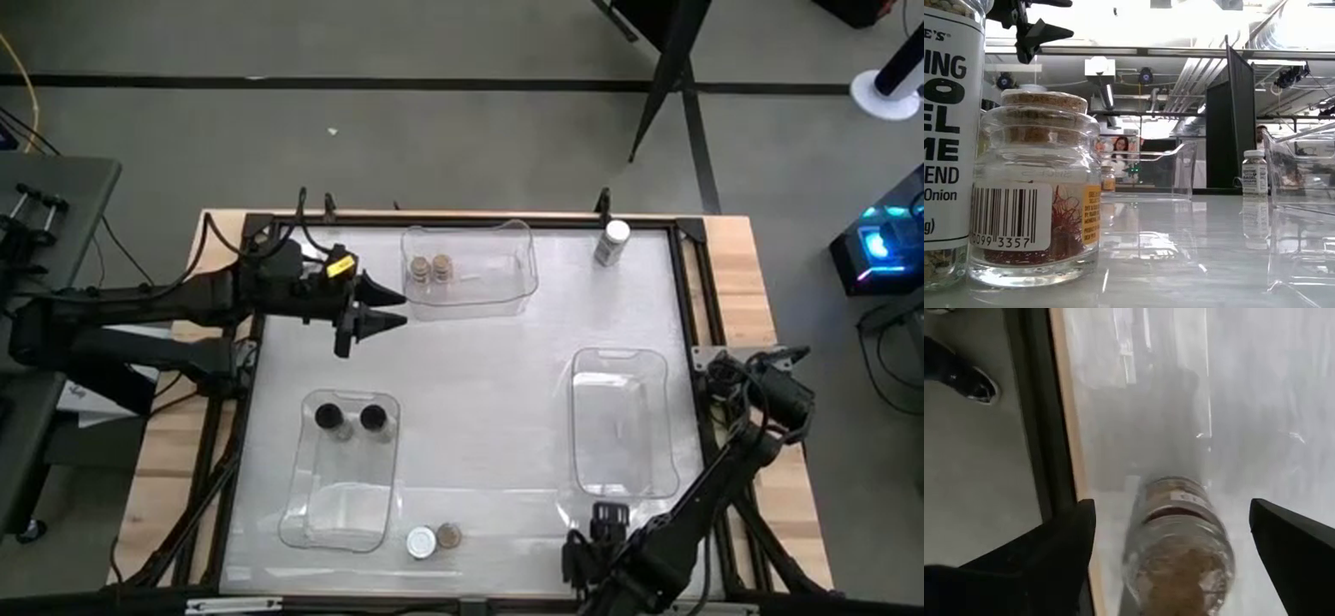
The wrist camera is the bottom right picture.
Estimate how far from the lens the cork-lidded jar at (1179, 543) is. Answer in meters. Just the number.
0.089
Tell me the distance from the viewpoint to the point at (1162, 546). Answer in meters. Just the number.
0.090
How do the point at (1206, 426) and the point at (1037, 592) compare, which is closer to the camera?
point at (1037, 592)
From this vantage point, how far off is the point at (1272, 572) (meters)? Just the number.
0.087
camera to the point at (1116, 484) distance pls
Answer in meters. Just the number.
0.144
The point at (1232, 340) — depth (meters)? Just the number.
0.123
depth of the point at (1125, 391)
Answer in meters. Just the number.
0.133
